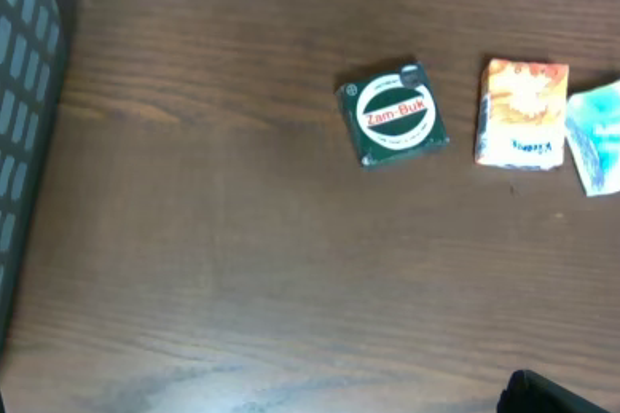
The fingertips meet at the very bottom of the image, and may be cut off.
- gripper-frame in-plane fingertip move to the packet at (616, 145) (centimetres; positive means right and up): (25.3, -3.8)
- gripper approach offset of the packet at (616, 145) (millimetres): 267
